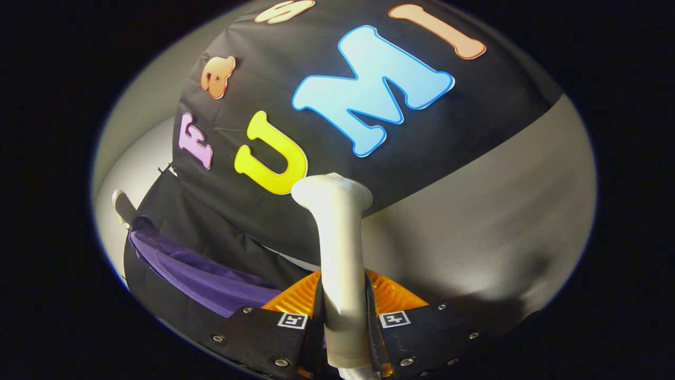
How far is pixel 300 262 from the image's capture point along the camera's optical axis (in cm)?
107.5

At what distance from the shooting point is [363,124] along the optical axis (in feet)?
1.36

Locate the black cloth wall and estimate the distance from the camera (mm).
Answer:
[474,116], 291 mm

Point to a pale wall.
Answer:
(137, 158)

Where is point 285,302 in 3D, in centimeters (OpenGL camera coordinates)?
(-3.5, -7.3, -8.1)

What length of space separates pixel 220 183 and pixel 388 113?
89.2 centimetres

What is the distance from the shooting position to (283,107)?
0.43 meters

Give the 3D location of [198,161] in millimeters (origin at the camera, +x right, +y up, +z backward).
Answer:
(-840, 235, -713)

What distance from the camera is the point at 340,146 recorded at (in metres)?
0.49

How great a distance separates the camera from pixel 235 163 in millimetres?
668

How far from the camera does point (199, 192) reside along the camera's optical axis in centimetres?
81.4

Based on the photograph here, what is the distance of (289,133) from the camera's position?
0.50 meters

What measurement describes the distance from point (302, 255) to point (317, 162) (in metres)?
0.76

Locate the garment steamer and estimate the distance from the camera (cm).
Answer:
[340, 248], 11.9 cm

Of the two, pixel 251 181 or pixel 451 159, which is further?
pixel 251 181

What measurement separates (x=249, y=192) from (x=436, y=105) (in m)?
0.84

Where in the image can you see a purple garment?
(205, 277)

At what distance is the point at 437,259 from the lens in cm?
18.5

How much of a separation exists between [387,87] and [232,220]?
3.467 feet

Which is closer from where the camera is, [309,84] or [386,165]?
[309,84]

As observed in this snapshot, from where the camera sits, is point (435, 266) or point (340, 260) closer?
point (340, 260)
